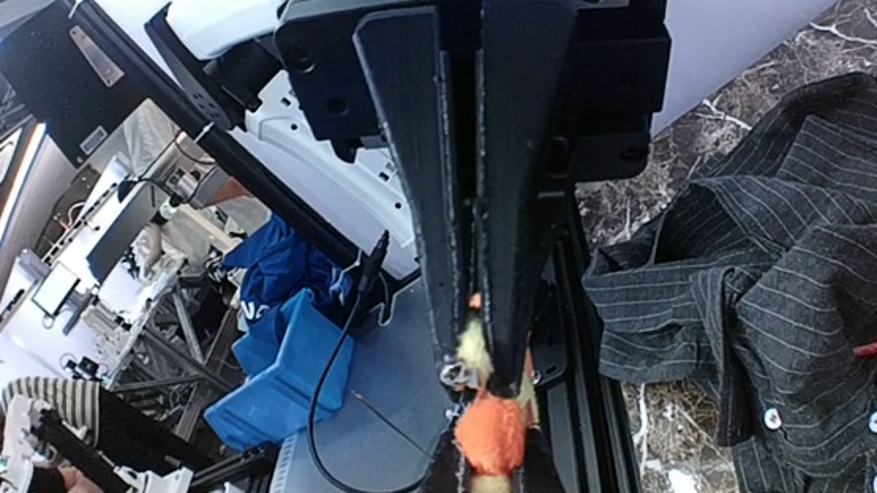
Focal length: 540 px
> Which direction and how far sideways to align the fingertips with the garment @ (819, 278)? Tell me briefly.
Taken left-right from the claw, the garment @ (819, 278) is located 0.144 m right.
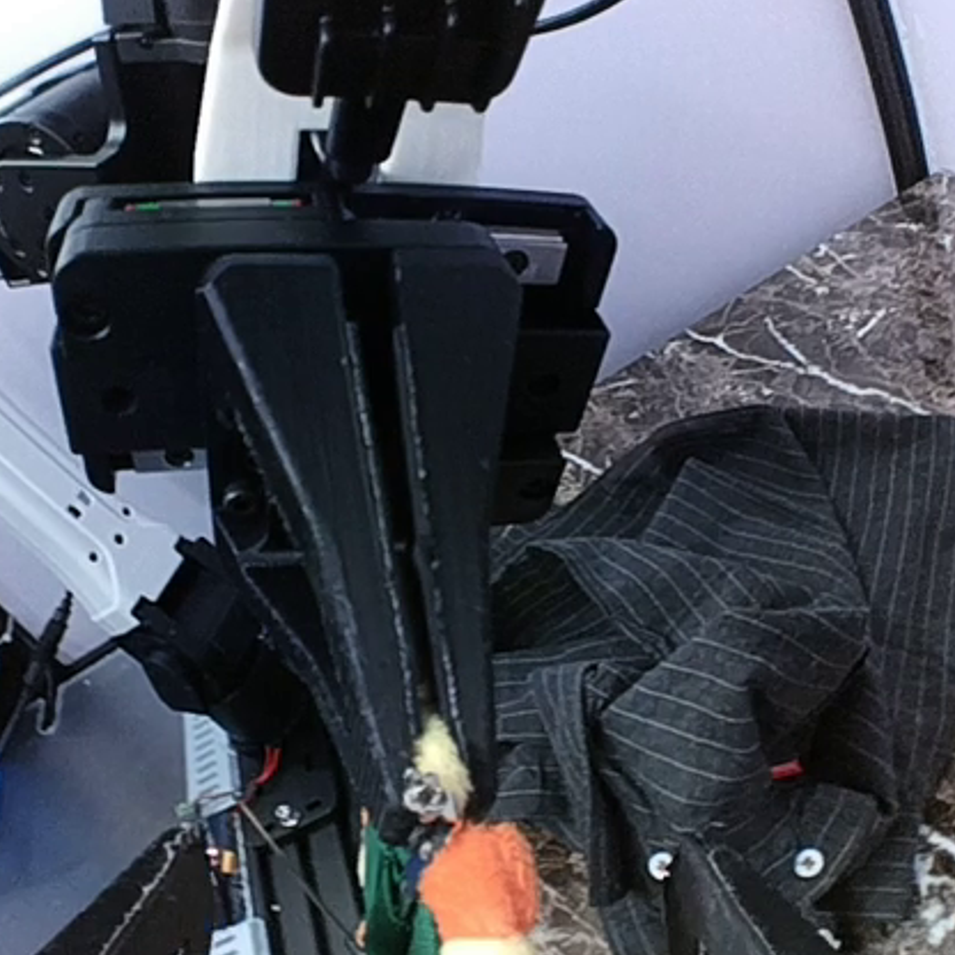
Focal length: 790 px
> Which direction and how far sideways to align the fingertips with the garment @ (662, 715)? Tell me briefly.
Taken left-right from the claw, the garment @ (662, 715) is located 0.080 m right.
